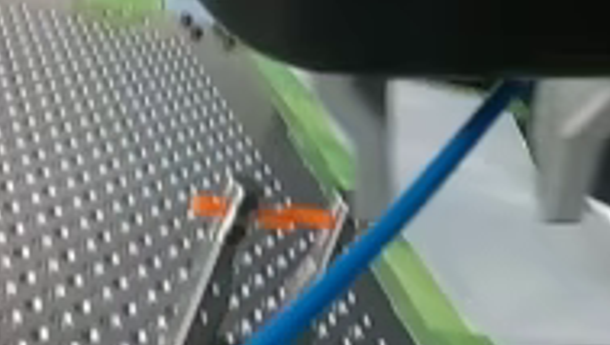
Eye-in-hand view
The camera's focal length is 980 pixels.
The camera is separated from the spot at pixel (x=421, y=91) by 92.4 centimeters.
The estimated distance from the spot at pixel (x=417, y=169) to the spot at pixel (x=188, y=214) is 24.1 centimeters.
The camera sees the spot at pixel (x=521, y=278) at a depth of 61.9 centimeters.
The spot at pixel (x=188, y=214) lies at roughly 54.2 centimeters from the camera.
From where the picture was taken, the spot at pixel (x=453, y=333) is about 51.2 centimeters away.
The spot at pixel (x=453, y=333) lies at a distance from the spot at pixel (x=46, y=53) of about 34.7 centimeters.
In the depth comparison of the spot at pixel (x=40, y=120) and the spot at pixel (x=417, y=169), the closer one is the spot at pixel (x=40, y=120).
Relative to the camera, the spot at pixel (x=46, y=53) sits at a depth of 68.3 centimeters.
